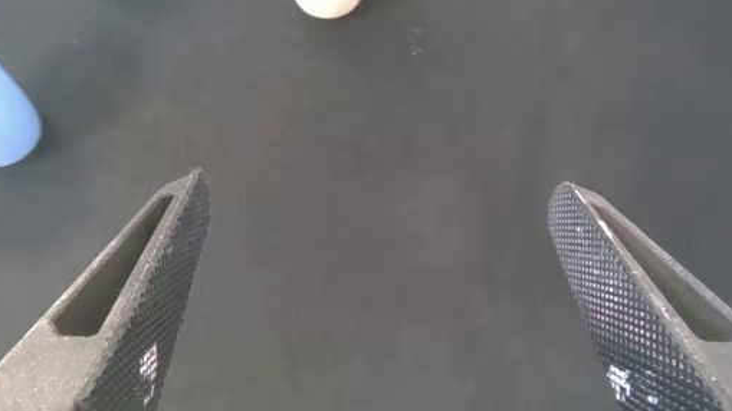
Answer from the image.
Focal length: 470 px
**At what distance from the camera does the spot at pixel column 693, row 109 appear? Answer in cm. Round it. Reply in plain English.**
Approximately 33cm.

**At what distance from the camera does the spot at pixel column 459, row 186 appear? Answer in cm. Round it. Reply in plain English.**
Approximately 31cm.

**At what distance from the camera does the spot at pixel column 449, row 367 appear? Answer in cm. Round it. Reply in plain English.**
Approximately 28cm.

**At what distance from the camera does the spot at pixel column 636, row 279 appear? Answer in cm. Round it. Reply in plain English.**
Approximately 9cm.

**At what distance from the camera does the spot at pixel column 296, row 134 appear? Answer in cm. Round it. Reply in plain English.**
Approximately 32cm.

**At what distance from the camera does the spot at pixel column 389, row 385 appear? Answer in cm. Round it. Reply in plain English.**
Approximately 27cm.

**Tell me how far into the scene the spot at pixel column 433, row 12 sits, measured from the camera. Answer in cm. Round it. Reply in plain English.**
About 36cm.

